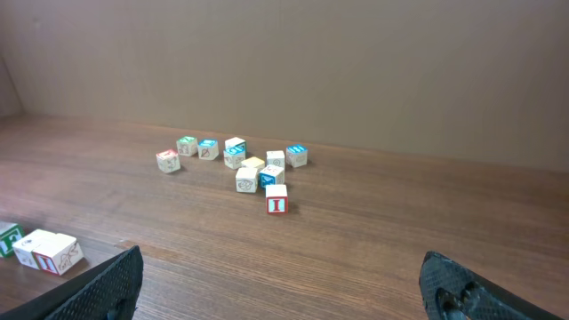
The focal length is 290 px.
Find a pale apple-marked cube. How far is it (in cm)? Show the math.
Location: (247, 173)
Endpoints: (246, 168), (246, 192)
Size in the image = 192 - 168 = 24 px
Real size ≈ 3.8 cm
Depth = focal length · real size / size in the image = 290 · 3.8 / 24 = 45.9 cm
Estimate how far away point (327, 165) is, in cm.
54.5
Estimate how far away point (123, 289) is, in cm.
8.3
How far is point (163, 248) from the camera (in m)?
0.350
